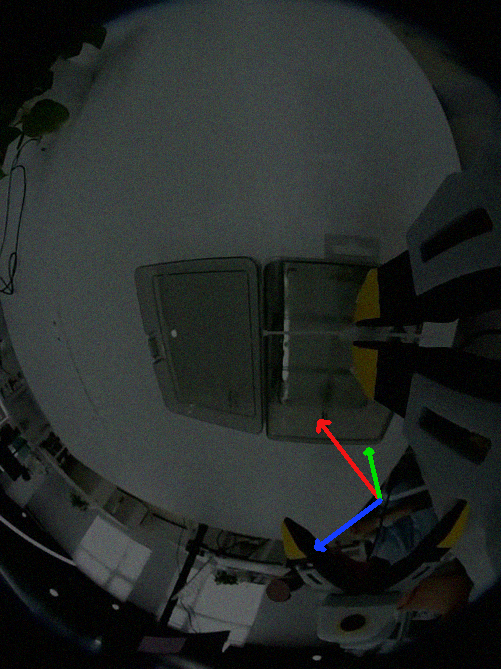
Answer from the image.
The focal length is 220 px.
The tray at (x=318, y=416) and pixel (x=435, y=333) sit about 14.9 centimetres from each other.
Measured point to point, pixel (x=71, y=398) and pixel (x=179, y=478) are 32.6 centimetres apart.
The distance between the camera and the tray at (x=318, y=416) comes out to 21.4 centimetres.
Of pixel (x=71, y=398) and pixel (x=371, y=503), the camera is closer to pixel (x=71, y=398).
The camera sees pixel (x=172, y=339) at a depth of 20.4 centimetres.
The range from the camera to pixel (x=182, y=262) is 15.9 centimetres.
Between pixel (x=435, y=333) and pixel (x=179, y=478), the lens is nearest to pixel (x=435, y=333).
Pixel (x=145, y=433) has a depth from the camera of 33.2 centimetres.
